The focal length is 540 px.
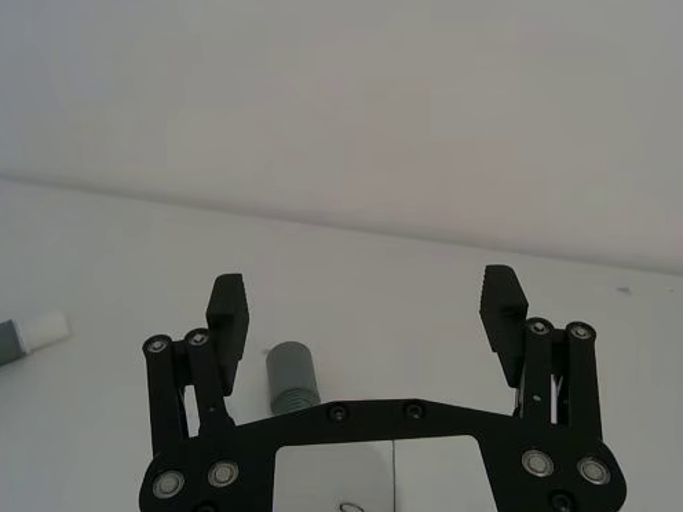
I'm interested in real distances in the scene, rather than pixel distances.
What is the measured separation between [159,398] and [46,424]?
0.680 ft

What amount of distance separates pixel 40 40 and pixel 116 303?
255mm

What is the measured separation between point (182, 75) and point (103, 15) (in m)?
0.08

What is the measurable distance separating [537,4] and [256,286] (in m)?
0.28

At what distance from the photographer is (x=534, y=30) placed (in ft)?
1.22

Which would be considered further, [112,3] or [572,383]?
[112,3]

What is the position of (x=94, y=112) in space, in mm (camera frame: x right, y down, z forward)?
(-225, -131, 486)

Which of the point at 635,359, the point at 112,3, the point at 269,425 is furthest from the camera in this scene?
the point at 112,3

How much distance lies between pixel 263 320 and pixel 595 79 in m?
0.29

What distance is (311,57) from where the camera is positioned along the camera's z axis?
415 mm

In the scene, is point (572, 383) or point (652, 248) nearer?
point (572, 383)

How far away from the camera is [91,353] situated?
1.117 ft

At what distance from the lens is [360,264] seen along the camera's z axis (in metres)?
0.43

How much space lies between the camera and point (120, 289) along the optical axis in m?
0.39

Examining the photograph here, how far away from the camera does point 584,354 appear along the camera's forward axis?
142 mm

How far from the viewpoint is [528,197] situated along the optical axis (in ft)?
1.41

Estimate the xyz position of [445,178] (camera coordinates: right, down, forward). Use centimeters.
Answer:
(8.5, -6.4, 43.9)

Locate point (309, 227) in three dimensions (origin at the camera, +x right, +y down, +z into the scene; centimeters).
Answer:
(-2.8, -2.5, 46.8)

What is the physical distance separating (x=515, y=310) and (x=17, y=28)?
1.611 ft

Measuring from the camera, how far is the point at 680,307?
1.309 feet

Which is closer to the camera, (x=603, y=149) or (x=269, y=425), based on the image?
(x=269, y=425)

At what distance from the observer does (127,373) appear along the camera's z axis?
328mm

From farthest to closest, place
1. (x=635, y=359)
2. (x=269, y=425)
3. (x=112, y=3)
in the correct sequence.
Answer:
(x=112, y=3) > (x=635, y=359) > (x=269, y=425)
